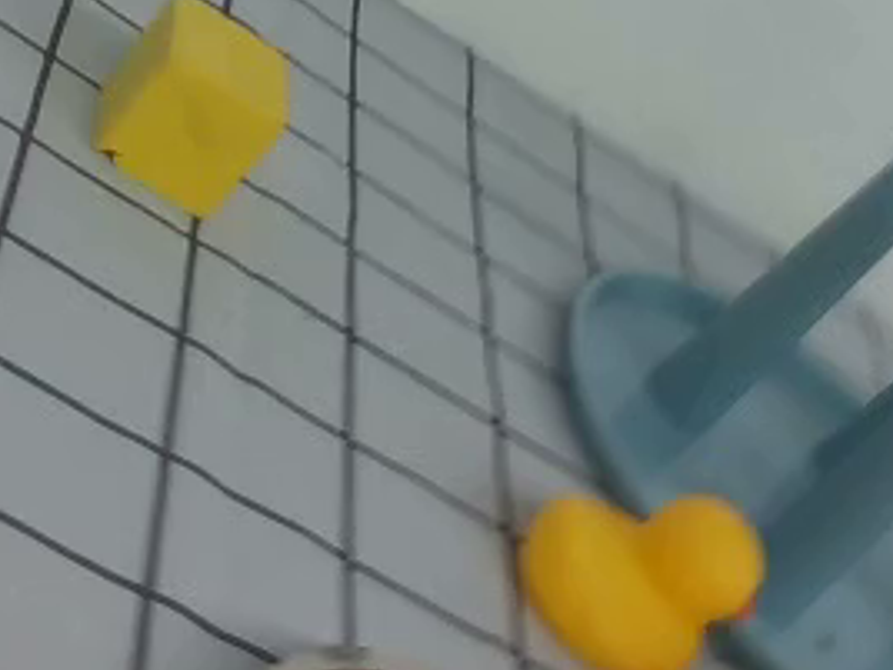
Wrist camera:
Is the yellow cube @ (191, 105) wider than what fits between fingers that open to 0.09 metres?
no

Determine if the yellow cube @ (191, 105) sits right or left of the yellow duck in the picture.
left

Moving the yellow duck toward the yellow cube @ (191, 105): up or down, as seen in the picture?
up

